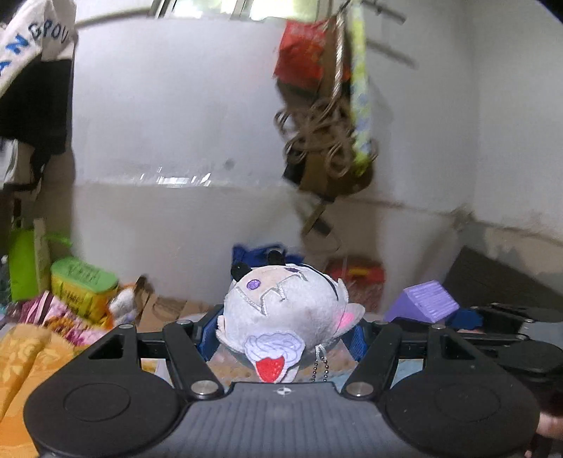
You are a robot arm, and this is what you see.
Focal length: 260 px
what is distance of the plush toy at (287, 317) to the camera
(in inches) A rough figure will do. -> around 5 inches
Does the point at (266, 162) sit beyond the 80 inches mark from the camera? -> no
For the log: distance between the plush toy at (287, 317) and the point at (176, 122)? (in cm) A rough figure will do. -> around 90 centimetres
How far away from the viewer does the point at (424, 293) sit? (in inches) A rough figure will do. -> around 8 inches
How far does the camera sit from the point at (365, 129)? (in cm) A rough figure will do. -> around 63 centimetres
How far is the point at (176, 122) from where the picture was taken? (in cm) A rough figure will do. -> around 78 centimetres
